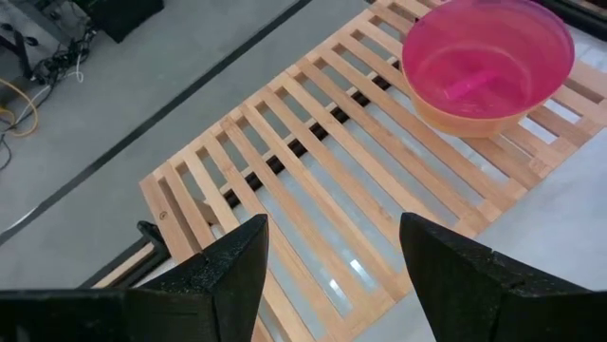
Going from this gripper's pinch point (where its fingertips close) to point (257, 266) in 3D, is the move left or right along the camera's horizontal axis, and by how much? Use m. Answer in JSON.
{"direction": "left", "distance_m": 0.024}

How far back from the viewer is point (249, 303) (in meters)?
0.08

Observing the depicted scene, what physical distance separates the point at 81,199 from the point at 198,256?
1.98 m

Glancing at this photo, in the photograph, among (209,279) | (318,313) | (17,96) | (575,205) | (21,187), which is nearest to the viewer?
(209,279)

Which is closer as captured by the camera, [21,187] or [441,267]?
[441,267]

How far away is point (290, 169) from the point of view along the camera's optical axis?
0.30 meters

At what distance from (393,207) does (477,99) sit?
0.11m

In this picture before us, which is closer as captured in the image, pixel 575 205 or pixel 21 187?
pixel 575 205

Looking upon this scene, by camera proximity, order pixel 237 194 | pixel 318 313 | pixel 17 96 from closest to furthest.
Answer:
pixel 318 313
pixel 237 194
pixel 17 96

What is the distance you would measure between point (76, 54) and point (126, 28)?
415mm

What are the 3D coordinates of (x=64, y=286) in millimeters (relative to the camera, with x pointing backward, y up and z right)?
(-1429, -533, -1139)

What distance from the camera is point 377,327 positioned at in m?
0.39

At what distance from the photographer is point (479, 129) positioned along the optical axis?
0.25 metres

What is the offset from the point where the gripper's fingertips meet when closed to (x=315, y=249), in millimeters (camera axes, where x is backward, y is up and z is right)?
(-151, -46, -2)

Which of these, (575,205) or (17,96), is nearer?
(575,205)

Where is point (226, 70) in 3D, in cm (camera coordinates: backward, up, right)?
(-178.4, 59.4, -46.6)

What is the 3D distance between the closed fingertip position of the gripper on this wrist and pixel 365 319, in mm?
159

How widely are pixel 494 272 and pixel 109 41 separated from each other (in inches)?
108.39

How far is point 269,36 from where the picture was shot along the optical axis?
1817 millimetres

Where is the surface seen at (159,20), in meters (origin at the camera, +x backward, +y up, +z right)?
(-2.149, 1.075, -1.034)

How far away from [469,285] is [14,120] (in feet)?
9.38

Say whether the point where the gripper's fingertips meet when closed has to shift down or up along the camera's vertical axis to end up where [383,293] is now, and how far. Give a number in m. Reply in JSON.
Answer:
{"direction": "down", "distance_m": 0.074}

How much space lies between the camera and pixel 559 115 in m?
0.26

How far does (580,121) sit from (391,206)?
0.559 ft

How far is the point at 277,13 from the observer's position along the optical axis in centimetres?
188.1

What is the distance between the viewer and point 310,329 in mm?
248

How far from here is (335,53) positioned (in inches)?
13.39
